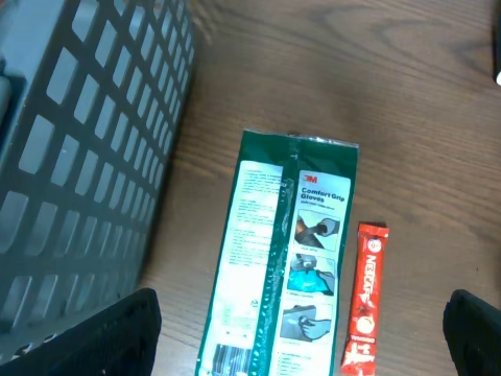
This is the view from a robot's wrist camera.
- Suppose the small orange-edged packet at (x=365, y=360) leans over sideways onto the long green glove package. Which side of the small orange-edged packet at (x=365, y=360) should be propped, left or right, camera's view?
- left
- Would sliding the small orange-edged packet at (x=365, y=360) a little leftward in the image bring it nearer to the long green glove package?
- yes
